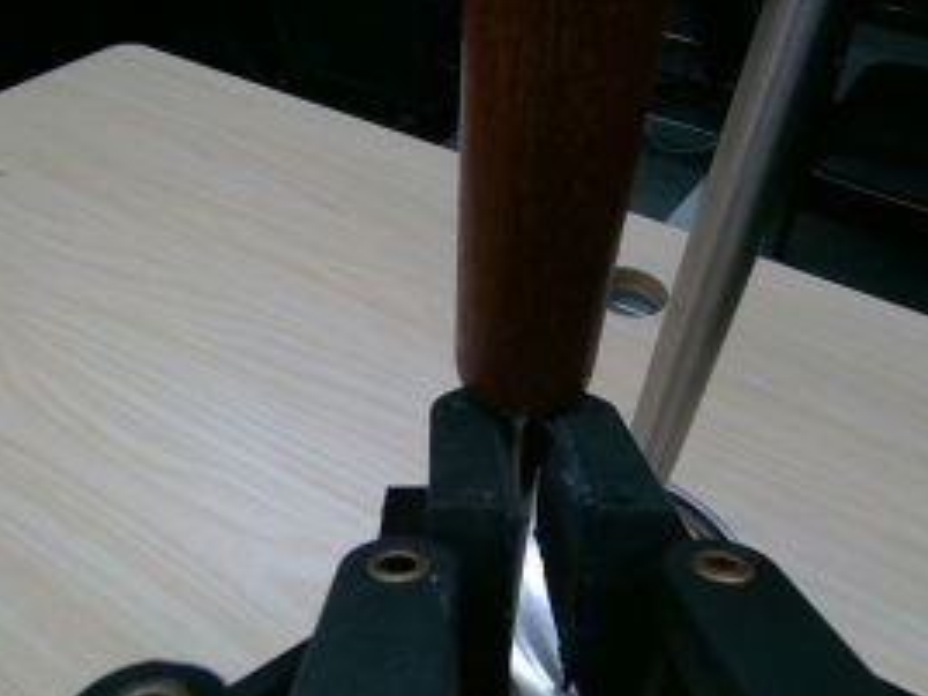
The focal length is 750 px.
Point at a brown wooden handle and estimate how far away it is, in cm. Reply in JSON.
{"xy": [559, 39], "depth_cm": 6.9}
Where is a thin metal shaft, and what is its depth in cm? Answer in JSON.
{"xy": [801, 29], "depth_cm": 14.8}
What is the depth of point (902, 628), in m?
0.324
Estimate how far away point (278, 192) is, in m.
0.533
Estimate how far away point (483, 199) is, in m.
0.084
